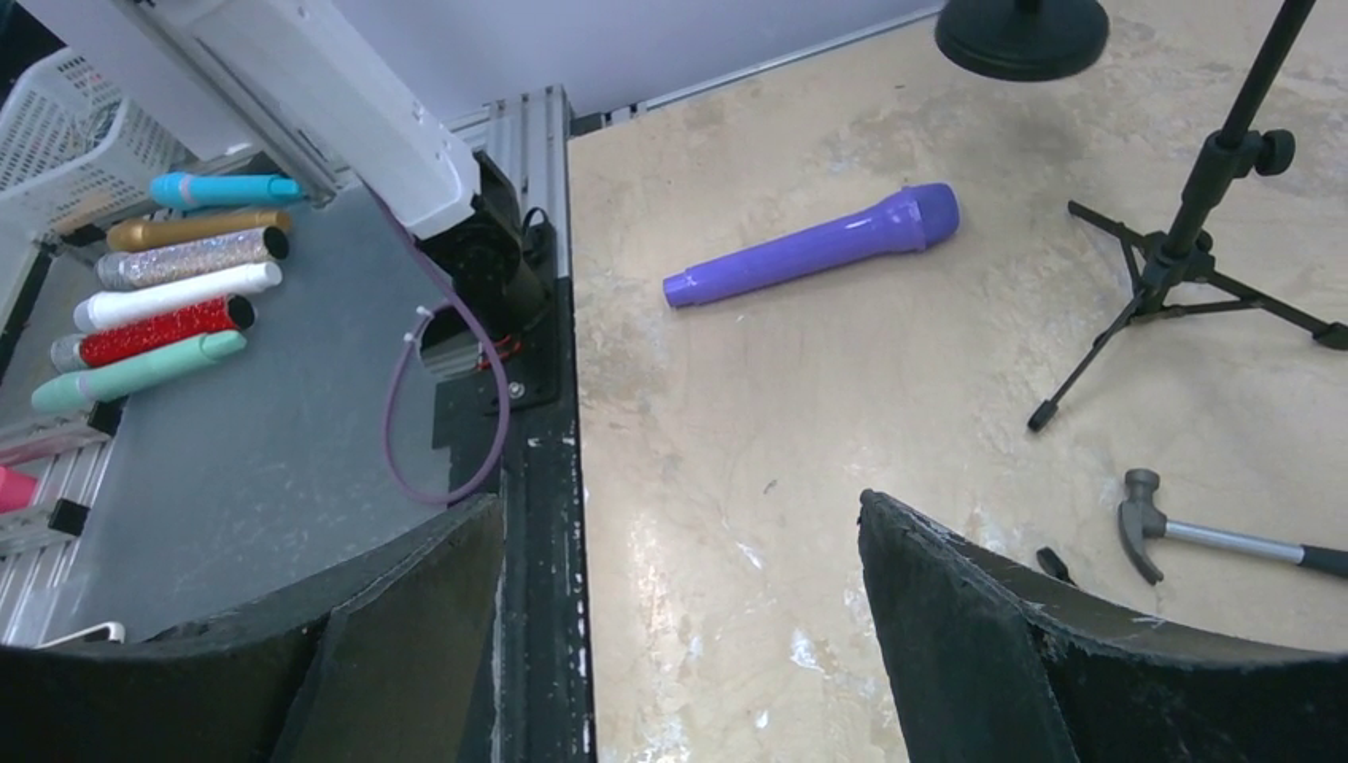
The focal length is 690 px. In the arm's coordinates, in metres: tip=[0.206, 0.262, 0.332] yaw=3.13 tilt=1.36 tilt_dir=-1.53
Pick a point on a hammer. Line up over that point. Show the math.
Hammer: pixel (1143, 523)
Spot straight below the gripper: (826, 700)
Offset right in the picture ≈ 0.193 m
Offset up in the picture ≈ 0.082 m
Picture right, in the arm's axes = (cos(yaw), sin(yaw)) = (cos(3.13), sin(3.13)) = (-1.000, 0.012)
Picture up, in the arm's axes = (-sin(yaw), cos(yaw)) = (-0.012, -1.000)
Move = offset right · picture right + offset up · picture up = 0.193 · (-1.000, 0.012) + 0.082 · (-0.012, -1.000) = (-0.194, -0.080) m
Target = tip + move = (0.206, 0.262) + (-0.194, -0.080) = (0.012, 0.182) m
Length of the move = √((-0.194)² + (-0.080)²) = 0.210 m
Already lined up (within 0.02 m)? 0.210 ≥ 0.02, so no
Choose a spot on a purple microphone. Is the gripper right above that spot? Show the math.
Purple microphone: pixel (910, 221)
Spot straight below the gripper: (826, 700)
Offset right in the picture ≈ 0.101 m
Offset up in the picture ≈ 0.316 m
Picture right, in the arm's axes = (cos(yaw), sin(yaw)) = (cos(3.13), sin(3.13)) = (-1.000, 0.012)
Picture up, in the arm's axes = (-sin(yaw), cos(yaw)) = (-0.012, -1.000)
Move = offset right · picture right + offset up · picture up = 0.101 · (-1.000, 0.012) + 0.316 · (-0.012, -1.000) = (-0.105, -0.315) m
Target = tip + move = (0.206, 0.262) + (-0.105, -0.315) = (0.101, -0.053) m
Length of the move = √((-0.105)² + (-0.315)²) = 0.332 m
Lined up (within 0.02 m)? 0.332 ≥ 0.02, so no
